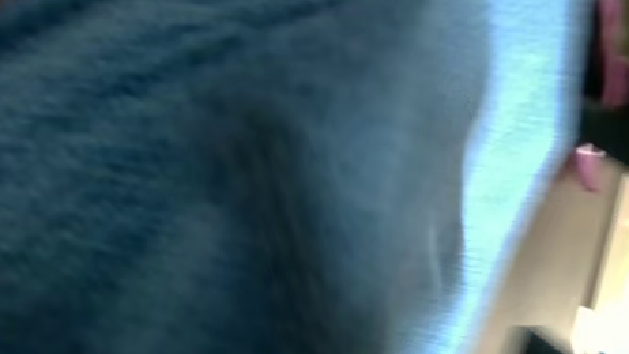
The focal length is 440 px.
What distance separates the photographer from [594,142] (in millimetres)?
115

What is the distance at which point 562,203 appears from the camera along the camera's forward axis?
40.9 cm

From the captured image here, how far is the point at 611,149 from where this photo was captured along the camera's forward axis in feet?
0.364

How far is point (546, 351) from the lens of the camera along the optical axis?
8.6cm

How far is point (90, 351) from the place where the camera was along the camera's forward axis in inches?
2.60

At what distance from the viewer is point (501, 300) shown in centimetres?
30.1

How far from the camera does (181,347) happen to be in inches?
2.94

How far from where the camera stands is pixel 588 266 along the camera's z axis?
69.4 cm
